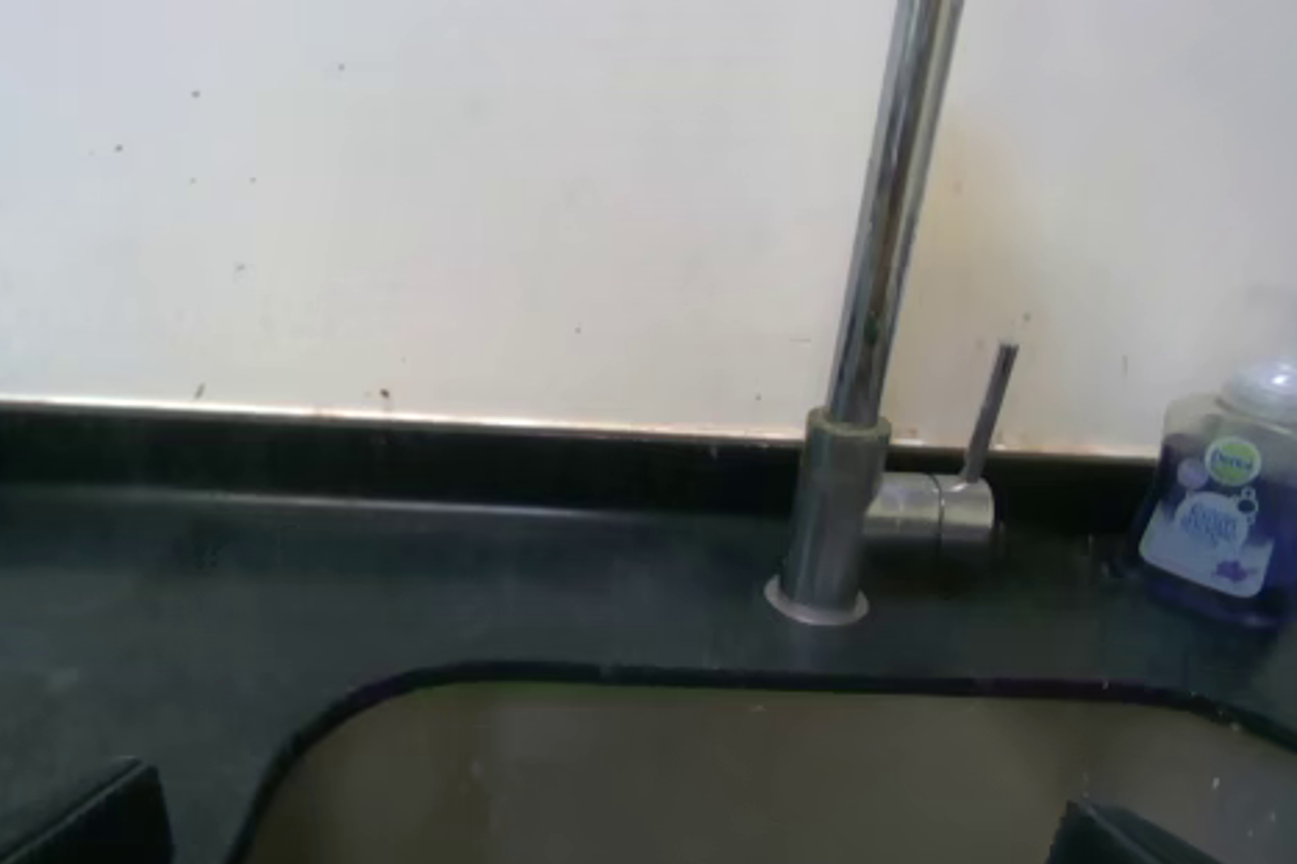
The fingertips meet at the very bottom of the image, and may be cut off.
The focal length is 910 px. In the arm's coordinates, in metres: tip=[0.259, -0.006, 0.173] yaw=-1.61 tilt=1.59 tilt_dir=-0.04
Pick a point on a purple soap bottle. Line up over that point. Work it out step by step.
Purple soap bottle: pixel (1237, 484)
Spot straight below the gripper: below the image
Error right in the image ≈ 0.294 m
Error up in the image ≈ 0.321 m
Image right, in the arm's axes = (cos(yaw), sin(yaw)) = (cos(-1.61), sin(-1.61)) = (-0.039, -0.999)
Image up, in the arm's axes = (-sin(yaw), cos(yaw)) = (0.999, -0.039)
Move = error right × image right + error up × image up = 0.294 × (-0.039, -0.999) + 0.321 × (0.999, -0.039) = (0.309, -0.306) m
Goal = tip + move = (0.259, -0.006) + (0.309, -0.306) = (0.568, -0.312) m
Length of the move = √(0.309² + (-0.306)²) = 0.435 m
Already lined up (within 0.02 m)? 0.435 ≥ 0.02, so no
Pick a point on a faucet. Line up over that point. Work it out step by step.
Faucet: pixel (876, 334)
Spot straight below the gripper: below the image
Error right in the image ≈ 0.106 m
Error up in the image ≈ 0.300 m
Image right, in the arm's axes = (cos(yaw), sin(yaw)) = (cos(-1.61), sin(-1.61)) = (-0.039, -0.999)
Image up, in the arm's axes = (-sin(yaw), cos(yaw)) = (0.999, -0.039)
Move = error right × image right + error up × image up = 0.106 × (-0.039, -0.999) + 0.300 × (0.999, -0.039) = (0.296, -0.118) m
Goal = tip + move = (0.259, -0.006) + (0.296, -0.118) = (0.555, -0.124) m
Length of the move = √(0.296² + (-0.118)²) = 0.319 m
Already lined up (within 0.02 m)? 0.319 ≥ 0.02, so no
